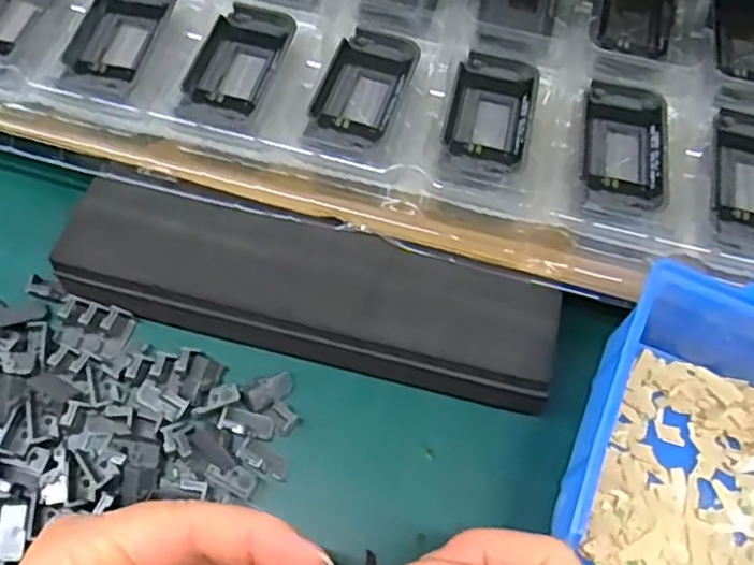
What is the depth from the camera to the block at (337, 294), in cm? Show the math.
Opposite edges: (64, 229), (553, 352)
Physical span across the line of sight ≈ 22.4 cm
Span in the image = √((553 − 64)² + (352 − 229)²) = 504 px
Focal length ≈ 700 px
Depth = focal length × physical span ÷ span in the image = 700 × 22.4 ÷ 504 = 31.1 cm
